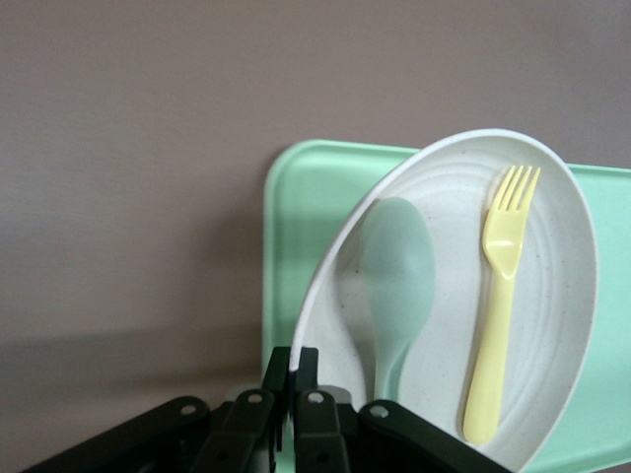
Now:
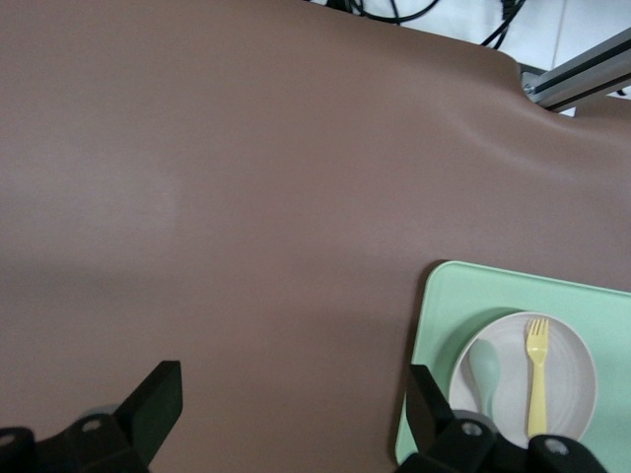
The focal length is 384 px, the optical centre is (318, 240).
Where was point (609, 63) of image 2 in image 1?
out of view
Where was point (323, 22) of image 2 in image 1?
out of view
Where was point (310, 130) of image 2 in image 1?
out of view
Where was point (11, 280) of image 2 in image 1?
out of view
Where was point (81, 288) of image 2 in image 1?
out of view
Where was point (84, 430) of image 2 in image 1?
on the gripper
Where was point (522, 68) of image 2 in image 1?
out of view
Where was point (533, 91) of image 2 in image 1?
out of view
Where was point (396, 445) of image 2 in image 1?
out of view
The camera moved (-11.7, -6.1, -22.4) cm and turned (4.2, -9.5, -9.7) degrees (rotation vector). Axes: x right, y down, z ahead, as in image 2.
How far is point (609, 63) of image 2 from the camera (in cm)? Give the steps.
Same point in image 1: out of view, so can't triangulate
Depth by eye ≈ 39.7 cm
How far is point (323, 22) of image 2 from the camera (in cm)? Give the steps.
Same point in image 1: out of view, so can't triangulate
Depth by eye ≈ 43.7 cm
